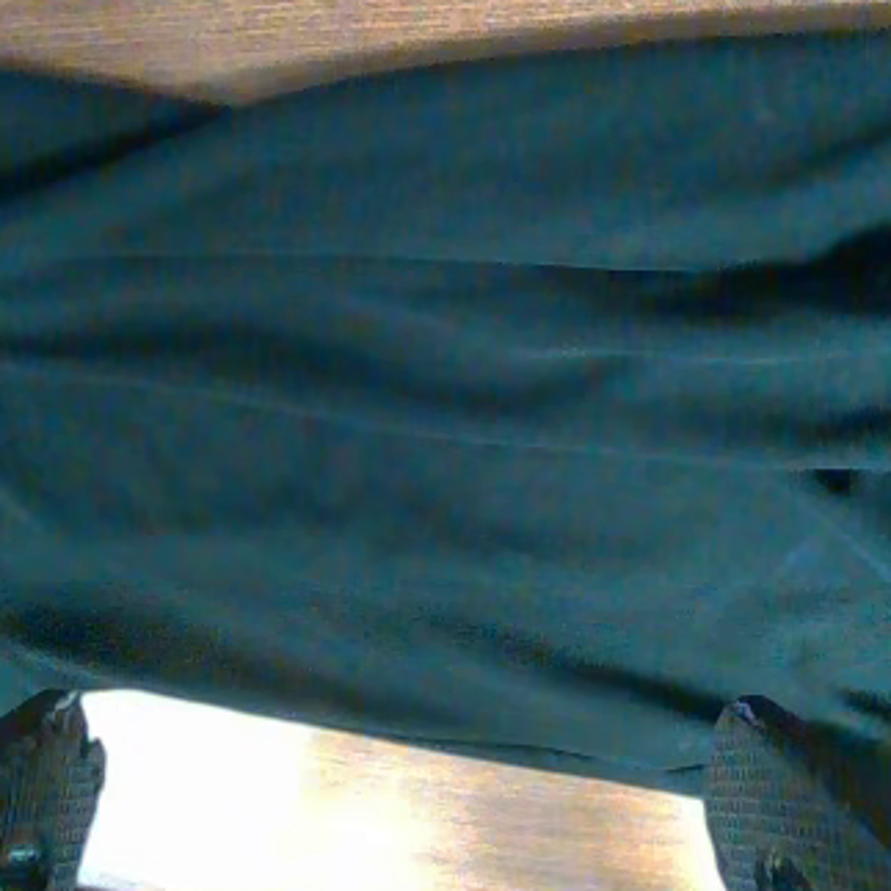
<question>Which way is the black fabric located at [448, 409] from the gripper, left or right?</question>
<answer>Right</answer>
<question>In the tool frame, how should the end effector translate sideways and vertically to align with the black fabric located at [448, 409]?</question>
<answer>Right: 16 millimeters, down: 62 millimeters</answer>
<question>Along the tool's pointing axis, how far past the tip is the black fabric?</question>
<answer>Approximately 222 millimeters</answer>
